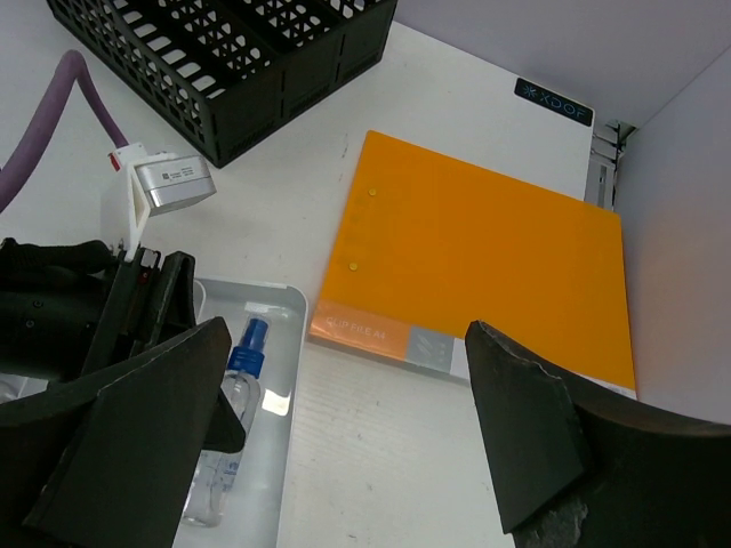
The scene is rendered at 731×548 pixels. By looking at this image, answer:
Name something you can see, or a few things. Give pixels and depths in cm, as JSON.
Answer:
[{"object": "orange folder", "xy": [480, 274], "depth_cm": 44.3}]

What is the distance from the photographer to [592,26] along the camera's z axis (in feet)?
1.685

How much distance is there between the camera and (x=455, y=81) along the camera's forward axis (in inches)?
21.91

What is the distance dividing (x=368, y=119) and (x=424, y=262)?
186mm

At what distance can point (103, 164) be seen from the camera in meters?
0.416

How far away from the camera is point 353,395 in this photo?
0.378 metres

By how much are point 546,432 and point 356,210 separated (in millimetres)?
370

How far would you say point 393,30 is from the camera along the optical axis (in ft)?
1.876

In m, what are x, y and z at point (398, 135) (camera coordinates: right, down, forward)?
(0.036, -0.164, 0.503)

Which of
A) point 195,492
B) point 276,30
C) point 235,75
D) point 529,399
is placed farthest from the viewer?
point 276,30

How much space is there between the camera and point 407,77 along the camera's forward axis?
0.543m

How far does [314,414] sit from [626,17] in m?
0.539

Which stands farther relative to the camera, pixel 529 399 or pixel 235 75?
pixel 235 75

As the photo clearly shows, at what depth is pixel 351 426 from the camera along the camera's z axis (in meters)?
0.368

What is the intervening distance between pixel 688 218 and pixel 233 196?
0.454 metres

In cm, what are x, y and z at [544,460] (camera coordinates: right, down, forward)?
(3.5, 3.6, 8.8)

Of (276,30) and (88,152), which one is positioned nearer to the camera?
(88,152)

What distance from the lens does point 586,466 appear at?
0.234 ft
